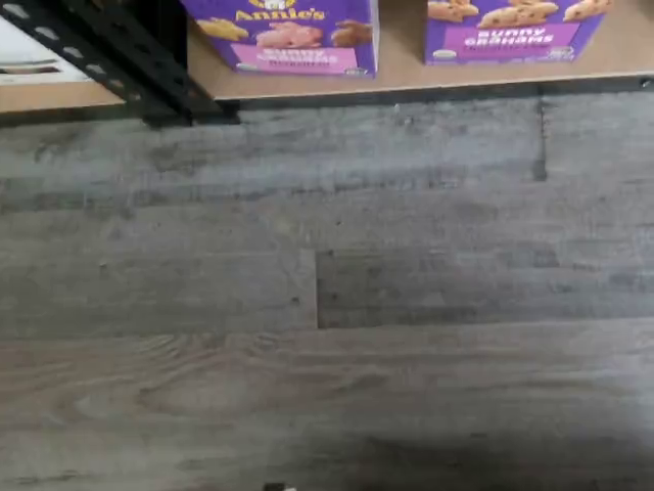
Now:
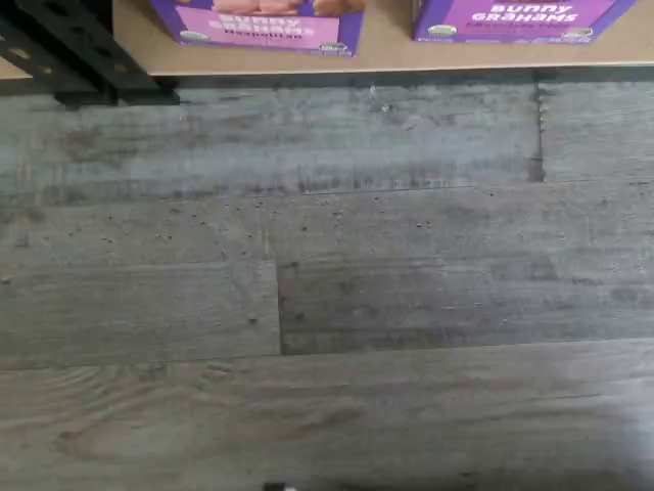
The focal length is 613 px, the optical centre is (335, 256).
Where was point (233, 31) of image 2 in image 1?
[276, 62]
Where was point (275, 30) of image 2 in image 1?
[307, 59]
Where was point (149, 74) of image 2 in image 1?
[214, 98]
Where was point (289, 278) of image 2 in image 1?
[326, 264]
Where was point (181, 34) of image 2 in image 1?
[237, 66]
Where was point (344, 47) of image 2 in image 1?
[365, 71]
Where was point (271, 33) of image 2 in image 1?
[304, 62]
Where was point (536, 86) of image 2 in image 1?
[540, 99]
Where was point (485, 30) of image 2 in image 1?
[480, 52]
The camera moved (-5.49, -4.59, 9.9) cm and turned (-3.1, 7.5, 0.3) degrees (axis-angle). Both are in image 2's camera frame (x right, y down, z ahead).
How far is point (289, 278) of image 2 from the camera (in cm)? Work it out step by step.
In image 1: (326, 264)
Lens distortion: small
With the camera's turn undone = (326, 264) rotated by (3.1, -7.5, -0.3) degrees = (245, 231)
Shift in y = 231 − 278 = -47 px
Pixels from centre = 231 − 256 = -25 px
Depth = (focal length × move down − pixels from centre × move ahead) / shift = (613 × (-4.59) − (-25) × 9.9) / (-47) = (-2813.67 − (-247.5)) / (-47) = -2566.17 / (-47) = 54.6 cm
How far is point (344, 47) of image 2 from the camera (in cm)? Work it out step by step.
In image 1: (365, 71)
Lens distortion: small
With the camera's turn undone = (365, 71) rotated by (3.1, -7.5, -0.3) degrees = (283, 34)
Shift in x = 283 − 344 = -61 px
Pixels from centre = 283 − 335 = -52 px
Depth = (focal length × move right − pixels from centre × move ahead) / shift = (613 × (-5.49) − (-52) × 9.9) / (-61) = (-3365.37 − (-514.8)) / (-61) = -2850.57 / (-61) = 46.7 cm
